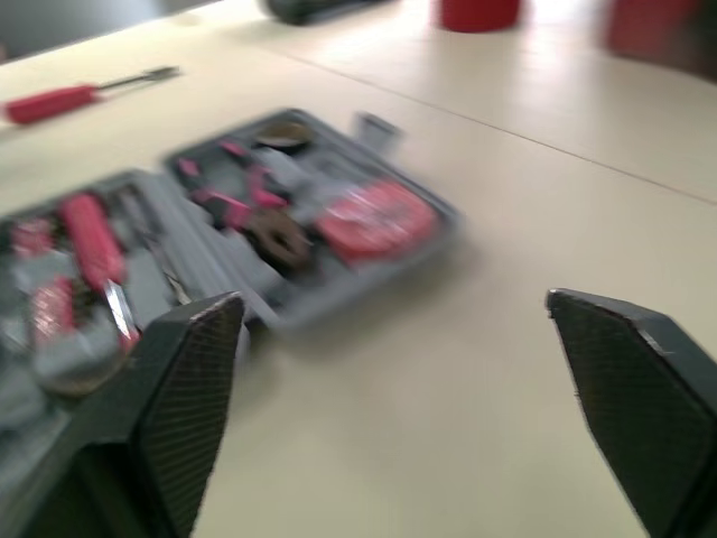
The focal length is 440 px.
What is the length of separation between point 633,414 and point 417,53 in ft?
1.596

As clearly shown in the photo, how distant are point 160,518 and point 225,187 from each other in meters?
0.251

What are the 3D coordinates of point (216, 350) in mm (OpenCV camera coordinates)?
(-28, 15, 83)

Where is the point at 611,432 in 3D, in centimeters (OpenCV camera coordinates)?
(4.4, 2.9, 7.7)

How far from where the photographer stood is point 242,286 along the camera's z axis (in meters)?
0.208

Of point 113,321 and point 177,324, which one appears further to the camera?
point 113,321

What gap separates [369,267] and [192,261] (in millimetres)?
88

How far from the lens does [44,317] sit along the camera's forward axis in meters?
0.206

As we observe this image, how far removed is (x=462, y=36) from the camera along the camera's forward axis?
507 mm

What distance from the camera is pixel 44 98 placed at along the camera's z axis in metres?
0.447

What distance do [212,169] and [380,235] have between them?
157mm

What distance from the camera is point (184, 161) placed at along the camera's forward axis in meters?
0.309

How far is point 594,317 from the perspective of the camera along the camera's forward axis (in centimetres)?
8.3

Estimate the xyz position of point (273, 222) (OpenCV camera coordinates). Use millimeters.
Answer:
(-48, -25, 239)

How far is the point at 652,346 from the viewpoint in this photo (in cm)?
6.7

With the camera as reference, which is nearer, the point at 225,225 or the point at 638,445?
the point at 638,445

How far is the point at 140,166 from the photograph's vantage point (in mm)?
356

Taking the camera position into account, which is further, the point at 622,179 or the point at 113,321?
the point at 622,179

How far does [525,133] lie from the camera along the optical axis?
329mm

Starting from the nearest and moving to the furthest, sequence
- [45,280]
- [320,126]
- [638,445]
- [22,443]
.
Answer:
[638,445] → [22,443] → [45,280] → [320,126]

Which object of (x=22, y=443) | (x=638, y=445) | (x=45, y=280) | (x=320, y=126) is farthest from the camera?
(x=320, y=126)

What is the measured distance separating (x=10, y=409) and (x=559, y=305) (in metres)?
0.215
